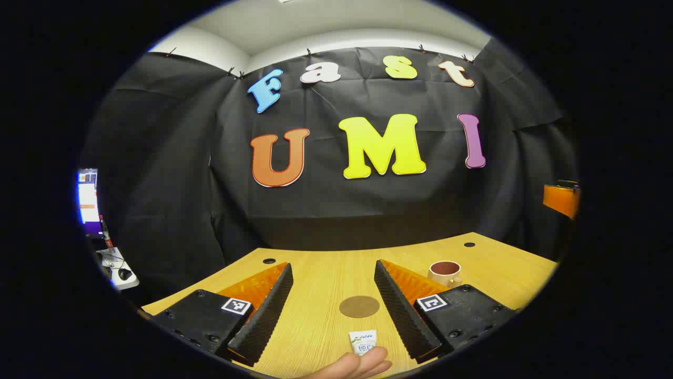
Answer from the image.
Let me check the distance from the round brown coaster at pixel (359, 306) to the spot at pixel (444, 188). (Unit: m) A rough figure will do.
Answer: Measured point to point, the round brown coaster at pixel (359, 306) and the spot at pixel (444, 188) are 0.61 m apart.
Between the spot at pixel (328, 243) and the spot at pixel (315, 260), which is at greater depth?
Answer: In this photo, of the spot at pixel (328, 243) and the spot at pixel (315, 260), the more distant one is the spot at pixel (328, 243).
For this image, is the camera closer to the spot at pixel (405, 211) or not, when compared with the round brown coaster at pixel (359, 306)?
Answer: no
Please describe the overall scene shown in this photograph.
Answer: A fisheye view shows a light wooden table in front of a black curtain, on which large colourful letters spell "Fast UMI". Two black gripper jaws with orange parts and square markers extend over the table, where a round brown mat and a cup are placed. At the bottom edge, a hand is next to a small, pale printed packet.
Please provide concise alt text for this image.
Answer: Fisheye view of a black and orange gripper above a wooden table, with colourful letters on a black curtain behind it.
